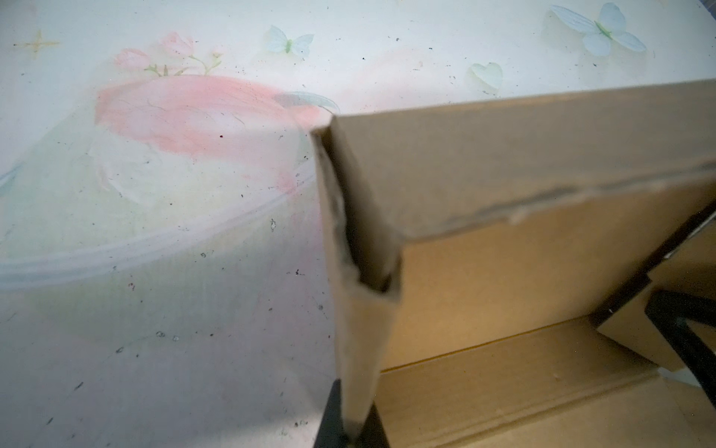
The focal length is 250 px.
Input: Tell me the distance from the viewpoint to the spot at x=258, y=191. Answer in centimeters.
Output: 18.6 cm or so.
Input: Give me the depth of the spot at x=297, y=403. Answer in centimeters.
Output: Close to 14.6 cm.
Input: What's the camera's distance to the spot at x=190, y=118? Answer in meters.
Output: It's roughly 0.199 m from the lens.
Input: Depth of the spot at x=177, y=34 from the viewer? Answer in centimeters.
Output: Roughly 22.4 cm.
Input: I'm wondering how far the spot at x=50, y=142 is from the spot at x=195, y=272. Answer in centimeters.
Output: I get 14.3 cm.
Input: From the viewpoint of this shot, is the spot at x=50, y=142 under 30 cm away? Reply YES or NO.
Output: YES.
